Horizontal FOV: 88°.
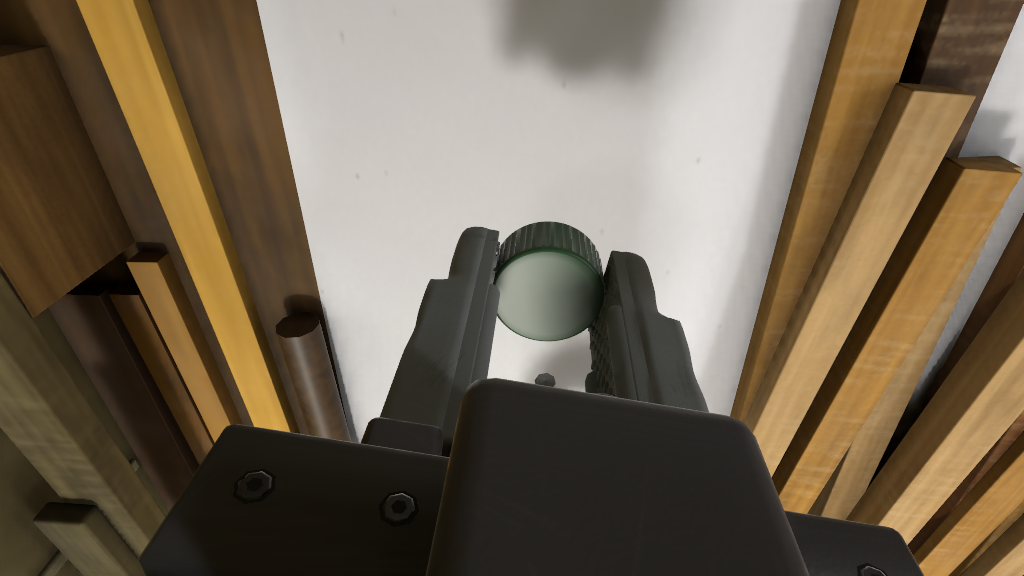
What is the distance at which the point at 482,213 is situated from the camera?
0.242 meters

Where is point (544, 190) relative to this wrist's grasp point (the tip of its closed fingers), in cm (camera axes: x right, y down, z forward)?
(0.4, -4.0, 7.6)

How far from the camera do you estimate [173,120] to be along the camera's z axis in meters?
0.218

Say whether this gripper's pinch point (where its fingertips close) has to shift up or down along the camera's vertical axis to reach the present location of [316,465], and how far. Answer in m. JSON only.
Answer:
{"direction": "down", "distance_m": 0.025}

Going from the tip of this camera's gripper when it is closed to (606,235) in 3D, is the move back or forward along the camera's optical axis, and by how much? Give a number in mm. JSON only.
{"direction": "forward", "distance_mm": 86}

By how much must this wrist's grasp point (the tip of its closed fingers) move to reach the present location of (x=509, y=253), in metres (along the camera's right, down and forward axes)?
(-0.011, -0.007, -0.014)

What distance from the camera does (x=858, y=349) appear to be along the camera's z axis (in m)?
0.242

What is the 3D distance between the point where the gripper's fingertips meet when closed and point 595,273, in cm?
2.0

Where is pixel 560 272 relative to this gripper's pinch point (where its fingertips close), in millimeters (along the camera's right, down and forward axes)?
(3, -2, -16)

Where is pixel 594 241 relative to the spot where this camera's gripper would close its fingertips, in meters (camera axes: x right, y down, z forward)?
(0.028, -0.019, 0.088)

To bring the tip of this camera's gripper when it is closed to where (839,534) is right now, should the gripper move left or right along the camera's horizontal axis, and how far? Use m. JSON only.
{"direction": "right", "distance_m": 0.034}

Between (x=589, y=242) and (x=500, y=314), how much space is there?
0.032m

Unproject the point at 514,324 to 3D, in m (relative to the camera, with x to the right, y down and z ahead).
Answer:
(0.001, 0.010, 0.153)

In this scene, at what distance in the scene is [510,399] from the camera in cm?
5.4

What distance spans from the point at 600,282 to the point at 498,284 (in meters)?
0.028

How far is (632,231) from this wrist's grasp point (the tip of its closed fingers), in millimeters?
98

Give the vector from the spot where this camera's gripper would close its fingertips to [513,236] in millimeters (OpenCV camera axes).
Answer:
(-10, -12, -6)

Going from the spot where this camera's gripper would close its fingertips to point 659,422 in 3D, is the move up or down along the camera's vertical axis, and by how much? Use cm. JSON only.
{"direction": "down", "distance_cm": 1.6}

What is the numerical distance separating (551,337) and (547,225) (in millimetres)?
32

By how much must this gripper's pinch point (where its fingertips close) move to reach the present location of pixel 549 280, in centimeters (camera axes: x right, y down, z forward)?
(0.0, 0.0, -1.4)
